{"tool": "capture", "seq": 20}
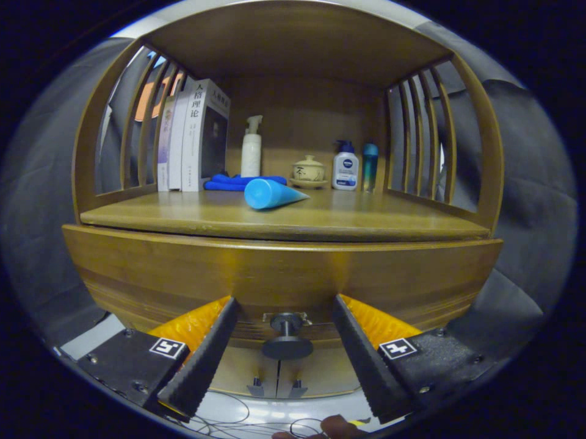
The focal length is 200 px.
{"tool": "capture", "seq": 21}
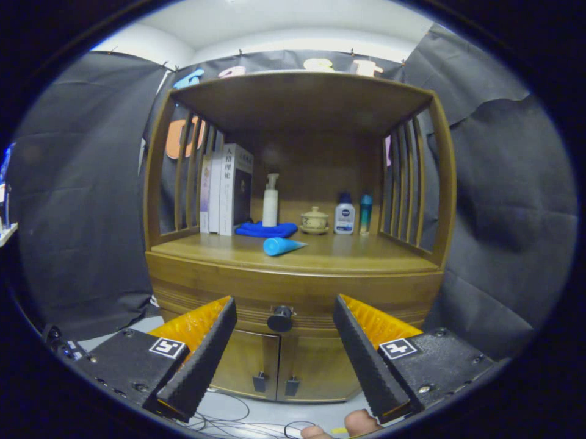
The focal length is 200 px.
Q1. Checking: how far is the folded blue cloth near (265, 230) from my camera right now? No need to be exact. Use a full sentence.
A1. The range from the camera to the folded blue cloth near (265, 230) is 49cm.

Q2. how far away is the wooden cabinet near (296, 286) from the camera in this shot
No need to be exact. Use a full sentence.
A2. The wooden cabinet near (296, 286) lies at roughly 27cm from the camera.

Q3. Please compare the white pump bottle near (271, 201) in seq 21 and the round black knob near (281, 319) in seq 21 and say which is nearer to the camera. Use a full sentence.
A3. Looking at the white pump bottle near (271, 201) in seq 21 and the round black knob near (281, 319) in seq 21, what sits nearer the lens is the round black knob.

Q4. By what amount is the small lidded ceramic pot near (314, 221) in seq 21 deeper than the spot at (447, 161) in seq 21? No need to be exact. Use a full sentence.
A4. The extra depth of the small lidded ceramic pot near (314, 221) in seq 21 over the spot at (447, 161) in seq 21 is 30cm.

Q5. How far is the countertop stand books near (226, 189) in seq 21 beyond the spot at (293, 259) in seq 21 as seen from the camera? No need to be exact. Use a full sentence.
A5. The distance from the camera to the countertop stand books near (226, 189) in seq 21 minus the distance to the spot at (293, 259) in seq 21 comes out to 15cm.

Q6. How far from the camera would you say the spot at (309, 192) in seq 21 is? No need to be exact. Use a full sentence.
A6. Relative to the camera, the spot at (309, 192) in seq 21 sits at a depth of 60cm.

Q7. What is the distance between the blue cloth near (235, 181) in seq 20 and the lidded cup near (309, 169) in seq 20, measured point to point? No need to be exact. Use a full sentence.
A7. A string stretched from the blue cloth near (235, 181) in seq 20 to the lidded cup near (309, 169) in seq 20 would measure 15cm.

